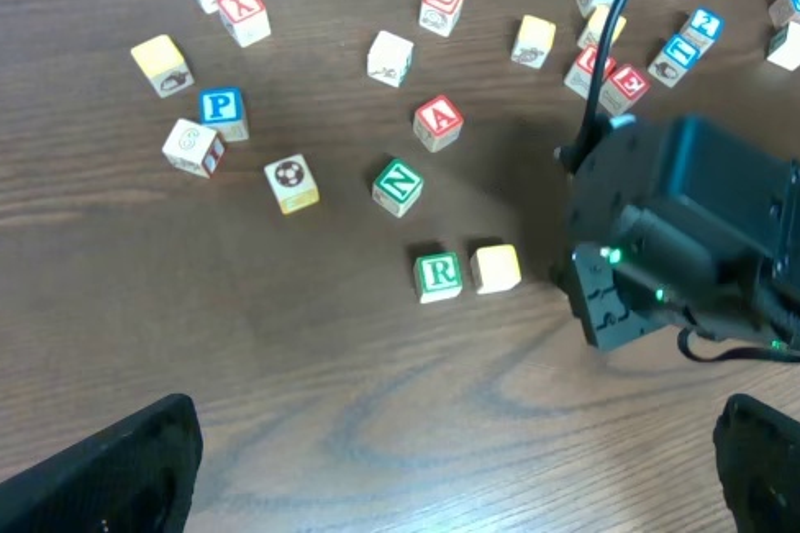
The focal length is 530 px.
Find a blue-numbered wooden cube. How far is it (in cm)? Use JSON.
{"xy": [222, 104], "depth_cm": 40.4}
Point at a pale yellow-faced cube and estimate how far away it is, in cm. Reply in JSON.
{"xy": [156, 54], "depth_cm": 40.7}
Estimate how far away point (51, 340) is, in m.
0.362
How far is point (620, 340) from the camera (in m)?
0.313
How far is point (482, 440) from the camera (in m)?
0.394
